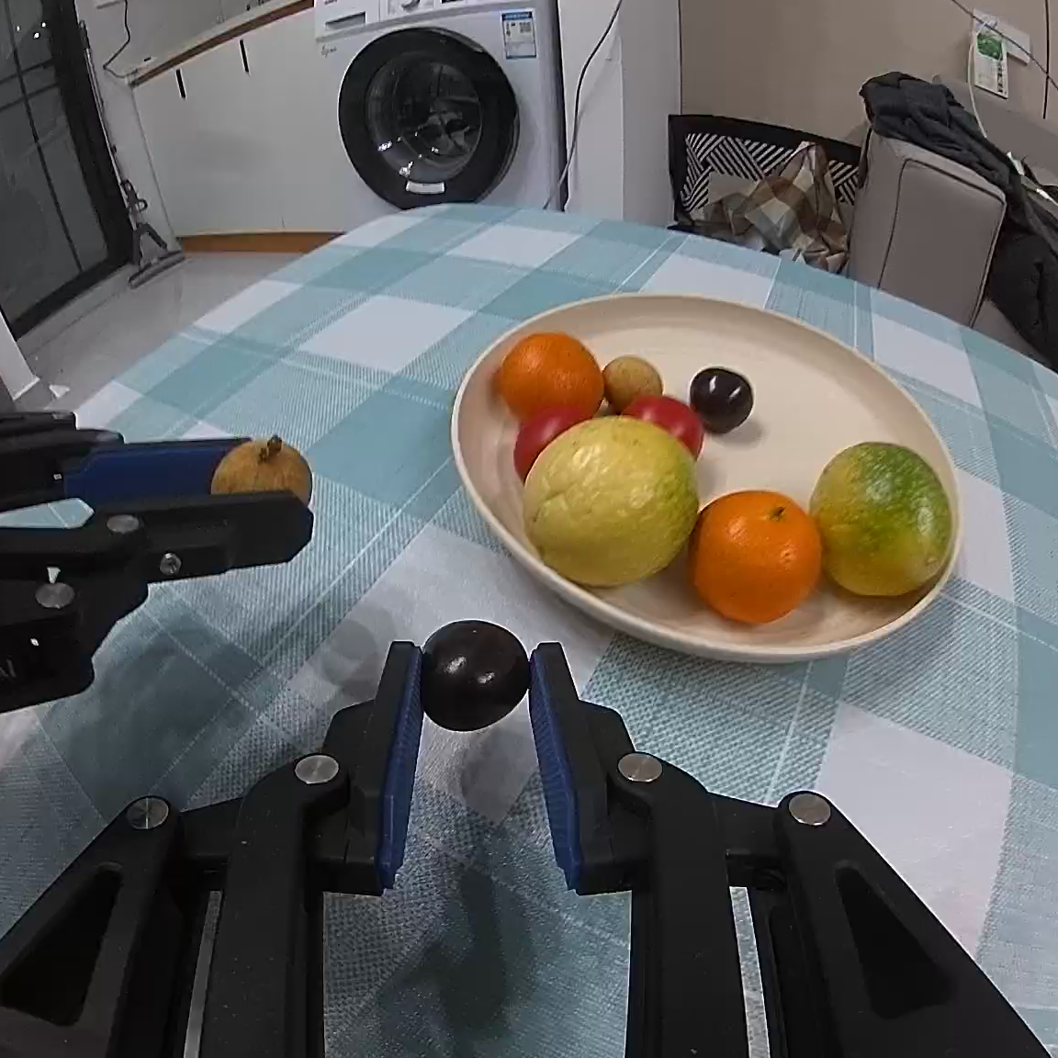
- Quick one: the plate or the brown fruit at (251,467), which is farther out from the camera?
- the plate
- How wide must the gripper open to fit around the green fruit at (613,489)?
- 4.8 cm
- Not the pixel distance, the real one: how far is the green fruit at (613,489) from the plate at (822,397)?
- 15.4 cm
